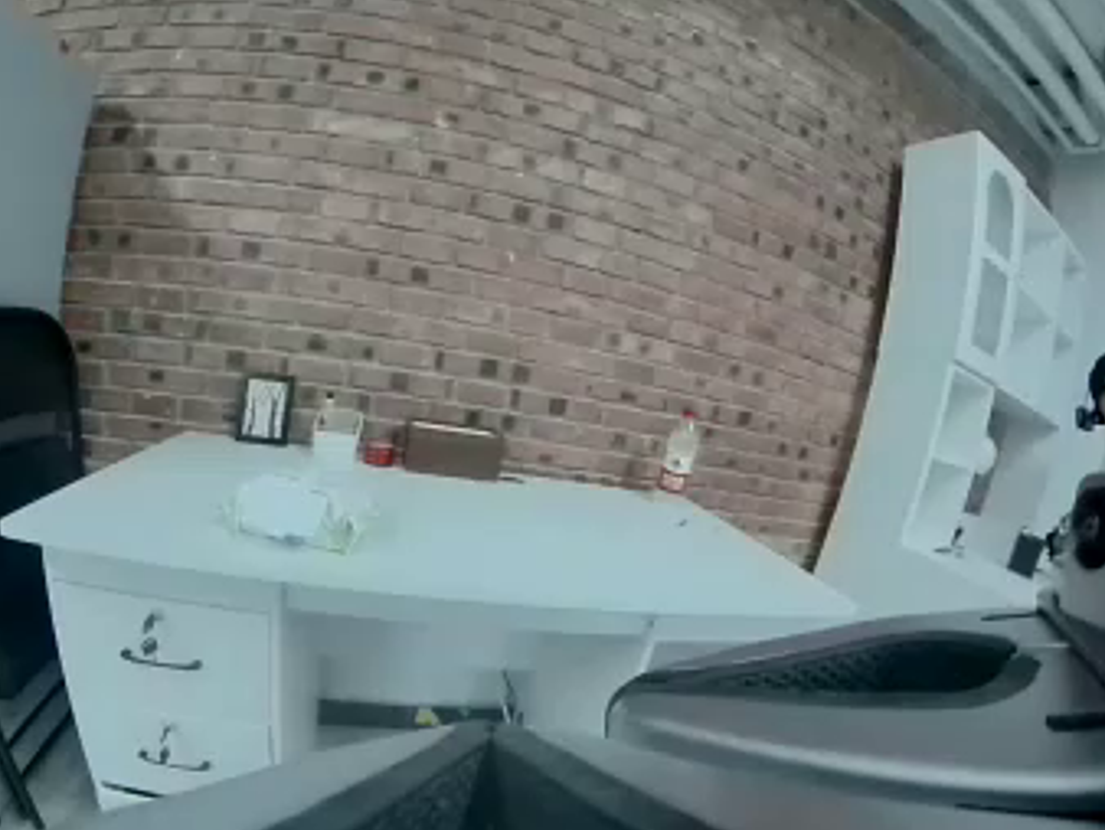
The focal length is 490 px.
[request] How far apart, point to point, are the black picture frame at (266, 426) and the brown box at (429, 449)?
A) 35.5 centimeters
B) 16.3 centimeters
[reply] A
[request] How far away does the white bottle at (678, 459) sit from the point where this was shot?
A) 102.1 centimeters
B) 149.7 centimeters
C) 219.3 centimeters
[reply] A
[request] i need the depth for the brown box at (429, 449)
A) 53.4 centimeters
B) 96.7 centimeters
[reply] B
